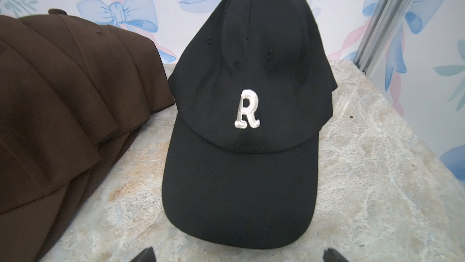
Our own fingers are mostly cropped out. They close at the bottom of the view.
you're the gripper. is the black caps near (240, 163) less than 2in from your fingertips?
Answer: nope
